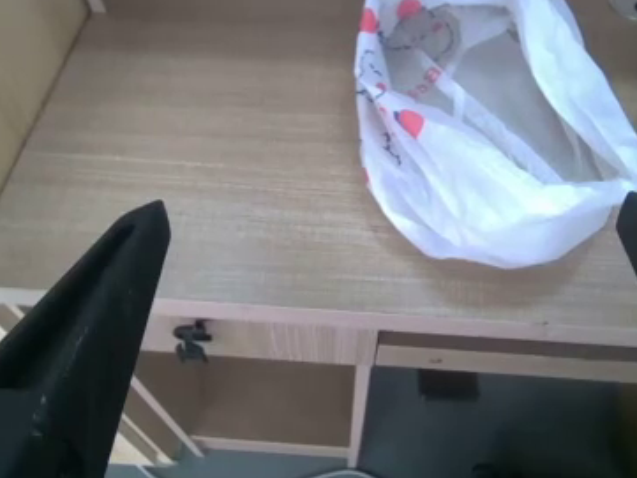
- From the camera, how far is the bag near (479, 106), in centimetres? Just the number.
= 52.5
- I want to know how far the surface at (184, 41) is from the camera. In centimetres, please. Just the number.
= 58.7
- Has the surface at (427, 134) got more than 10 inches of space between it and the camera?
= yes
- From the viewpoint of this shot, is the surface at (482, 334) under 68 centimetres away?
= yes
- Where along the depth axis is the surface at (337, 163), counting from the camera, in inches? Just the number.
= 19.7
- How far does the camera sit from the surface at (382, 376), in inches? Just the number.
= 44.6
